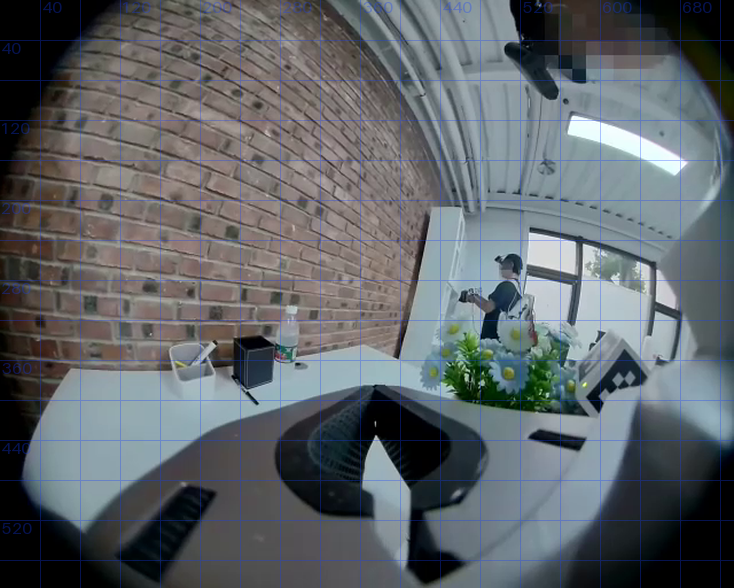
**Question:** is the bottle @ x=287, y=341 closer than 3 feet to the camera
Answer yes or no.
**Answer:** Yes.

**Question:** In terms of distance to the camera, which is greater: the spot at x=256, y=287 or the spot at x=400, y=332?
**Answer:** The spot at x=400, y=332.

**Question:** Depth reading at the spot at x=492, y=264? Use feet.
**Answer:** 6.7 feet.

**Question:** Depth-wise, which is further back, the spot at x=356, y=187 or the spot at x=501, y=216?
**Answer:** The spot at x=501, y=216.

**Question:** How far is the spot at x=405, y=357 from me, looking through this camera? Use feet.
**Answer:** 4.6 feet.

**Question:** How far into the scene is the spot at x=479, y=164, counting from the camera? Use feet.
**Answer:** 4.1 feet.

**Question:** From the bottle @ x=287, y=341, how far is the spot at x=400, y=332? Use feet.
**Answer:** 3.9 feet.

